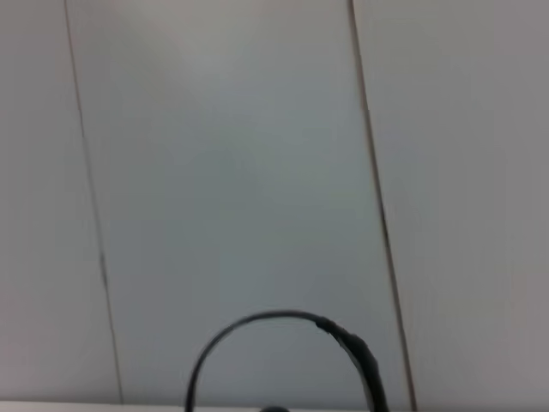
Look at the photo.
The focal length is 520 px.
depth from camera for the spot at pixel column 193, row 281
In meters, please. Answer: 0.652 meters.
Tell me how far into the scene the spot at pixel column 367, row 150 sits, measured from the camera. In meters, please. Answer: 0.547 meters.
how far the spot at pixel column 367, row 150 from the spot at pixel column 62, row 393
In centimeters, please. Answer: 55.3 centimeters.
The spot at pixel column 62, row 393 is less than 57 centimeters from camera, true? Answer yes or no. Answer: No.
